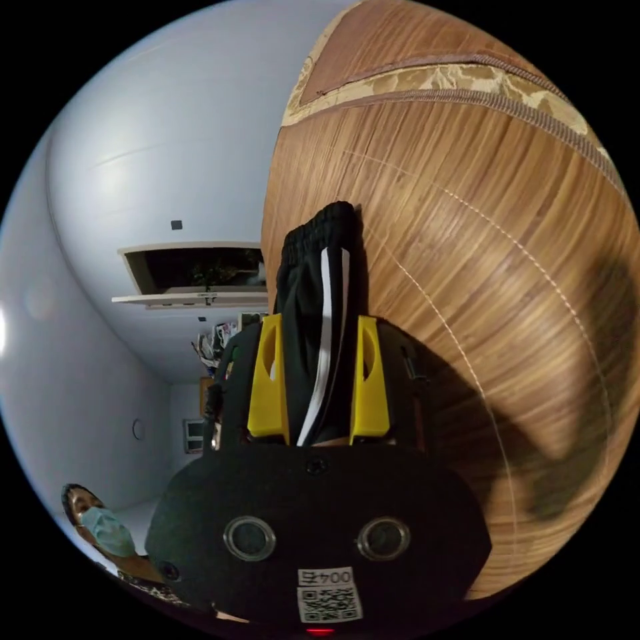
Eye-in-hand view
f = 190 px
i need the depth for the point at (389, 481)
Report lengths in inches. 1.6 in
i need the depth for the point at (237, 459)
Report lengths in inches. 1.8 in
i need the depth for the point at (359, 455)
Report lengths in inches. 1.9 in
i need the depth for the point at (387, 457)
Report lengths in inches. 1.8 in
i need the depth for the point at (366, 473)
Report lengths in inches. 1.7 in
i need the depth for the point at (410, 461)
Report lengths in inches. 1.8 in
